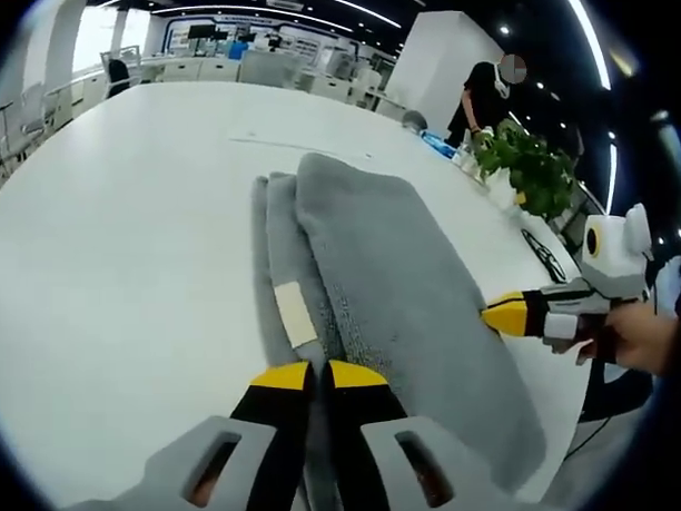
Checking: how far is the point at (466, 190) from my camera right now? Round it. Approximately 0.54 meters.
In terms of distance from the camera, does the point at (314, 282) exceed the point at (171, 399)? Reply YES or NO. YES.
is the point at (460, 267) behind the point at (396, 153) depth-wise
Reply YES or NO. NO.
I'd like the distance from the camera to the point at (289, 178). Round it. Approximately 0.23 meters.
Could you estimate how far the point at (230, 356) is from the camera? Round it. Approximately 0.11 meters.
dist the point at (171, 399) to the point at (396, 153)? Round it. Approximately 0.57 meters.
